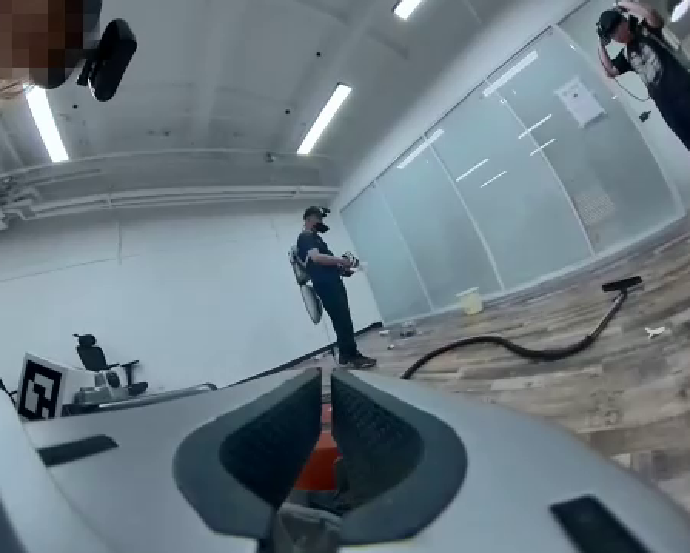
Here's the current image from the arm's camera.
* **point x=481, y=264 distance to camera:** 2.89 m
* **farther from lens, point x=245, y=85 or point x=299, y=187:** point x=299, y=187
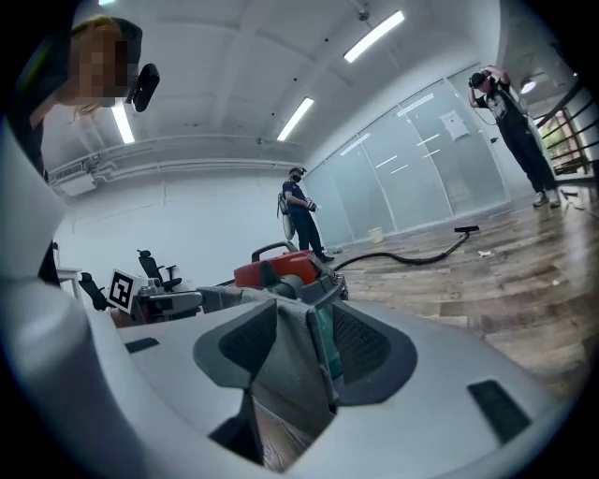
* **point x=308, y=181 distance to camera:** 4.42 m
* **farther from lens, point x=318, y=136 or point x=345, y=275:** point x=318, y=136
